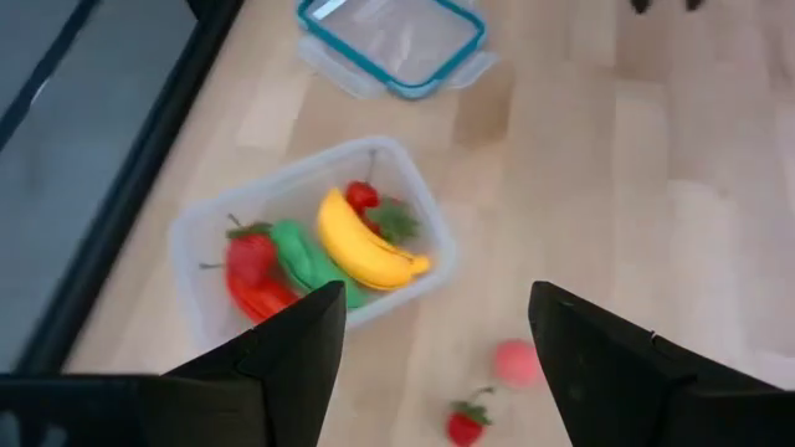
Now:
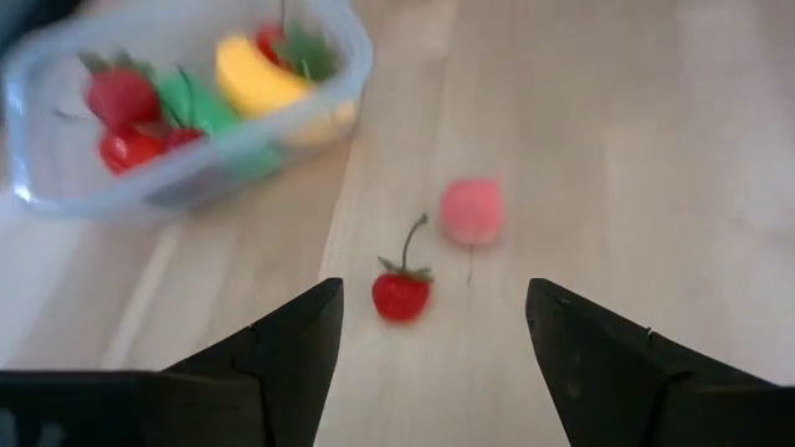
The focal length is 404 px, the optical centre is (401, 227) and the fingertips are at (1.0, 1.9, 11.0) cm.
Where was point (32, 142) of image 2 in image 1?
[194, 288]
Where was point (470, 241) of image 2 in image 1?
[515, 388]
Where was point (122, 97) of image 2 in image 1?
[256, 262]
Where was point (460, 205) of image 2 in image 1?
[509, 362]
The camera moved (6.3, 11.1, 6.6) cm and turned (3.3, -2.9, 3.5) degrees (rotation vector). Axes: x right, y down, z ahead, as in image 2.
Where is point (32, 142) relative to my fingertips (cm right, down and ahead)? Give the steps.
Match in image 1: (194, 288)
Lens distortion: small
Without the rotation = (194, 288) rotated by (-3.3, 2.9, -3.5) degrees = (222, 322)
Shift in x = 222 - 32 = 190 px
Pixels from centre = 222 - 401 = -179 px
Depth = (focal length * move right - pixels from centre * move ahead) / shift = (404 * 6.3 - (-179) * 6.6) / 190 = (2545.2 - (-1181.4)) / 190 = 3726.6 / 190 = 19.6 cm
Right of the camera ≈ -18.1 cm
Down from the camera ≈ -4.2 cm
From the fingertips = (right, down, depth) - fingertips = (-18.1, -4.2, 19.6) - (1.0, 1.9, 11.0) = (-19.1, -6.1, 8.6) cm
Between the fingers? no
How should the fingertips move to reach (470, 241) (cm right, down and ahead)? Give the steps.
Match in image 1: (515, 388)
Lens distortion: small
Without the rotation = (515, 388) rotated by (-3.3, 2.9, -3.5) degrees = (551, 410)
Shift in y = 410 - 241 = 169 px
Pixels from centre = 410 - 227 = 183 px
Depth = (focal length * move down - pixels from centre * move ahead) / shift = (404 * 11.1 - 183 * 6.6) / 169 = (4484.4 - 1207.8) / 169 = 3276.6 / 169 = 19.4 cm
Right of the camera = (x - centre x) * depth / focal length = (470 - 401) * 19.4 / 404 = 3.3 cm
Down from the camera = (y - centre y) * depth / focal length = (241 - 227) * 19.4 / 404 = 0.7 cm
From the fingertips = (right, down, depth) - fingertips = (3.3, 0.7, 19.4) - (1.0, 1.9, 11.0) = (2.3, -1.2, 8.4) cm
Between the fingers? no
